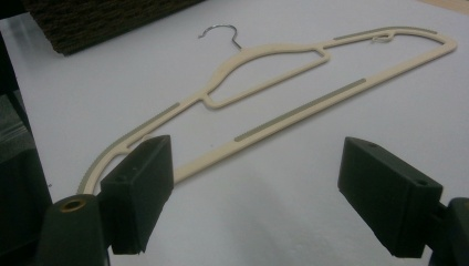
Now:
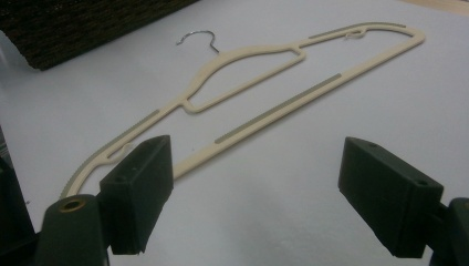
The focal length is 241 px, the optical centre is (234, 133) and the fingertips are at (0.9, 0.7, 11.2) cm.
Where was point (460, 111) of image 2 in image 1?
out of view
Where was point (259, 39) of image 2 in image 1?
[282, 37]
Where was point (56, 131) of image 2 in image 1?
[78, 117]
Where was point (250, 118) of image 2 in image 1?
[271, 117]
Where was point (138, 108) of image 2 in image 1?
[159, 99]
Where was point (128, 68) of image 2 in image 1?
[150, 58]
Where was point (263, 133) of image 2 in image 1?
[284, 134]
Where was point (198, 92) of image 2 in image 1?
[219, 88]
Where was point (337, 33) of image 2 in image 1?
[363, 36]
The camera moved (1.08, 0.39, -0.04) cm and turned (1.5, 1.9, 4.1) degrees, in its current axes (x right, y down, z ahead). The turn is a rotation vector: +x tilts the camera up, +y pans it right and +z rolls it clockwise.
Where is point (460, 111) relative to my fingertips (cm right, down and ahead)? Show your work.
In image 1: out of view, so can't triangulate
Depth: about 21.2 cm
Right of the camera: about 20.1 cm
Down from the camera: about -1.9 cm
From the fingertips = (right, down, depth) - fingertips = (20.1, -1.9, 21.2) - (0.9, 0.7, 11.2) = (19.2, -2.6, 10.0) cm
Between the fingers? no
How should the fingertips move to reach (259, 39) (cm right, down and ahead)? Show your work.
In image 1: (282, 37)
Lens distortion: small
Without the rotation = (282, 37) rotated by (-1.5, -1.9, -4.1) degrees = (267, 42)
Parallax in x = 267 - 259 = 8 px, too small to triangulate
Depth: about 32.2 cm
Right of the camera = (x - centre x) * depth / focal length = (259 - 234) * 32.2 / 241 = 3.3 cm
Down from the camera = (y - centre y) * depth / focal length = (39 - 133) * 32.2 / 241 = -12.6 cm
From the fingertips = (right, down, depth) - fingertips = (3.3, -12.6, 32.2) - (0.9, 0.7, 11.2) = (2.4, -13.3, 21.0) cm
Between the fingers? no
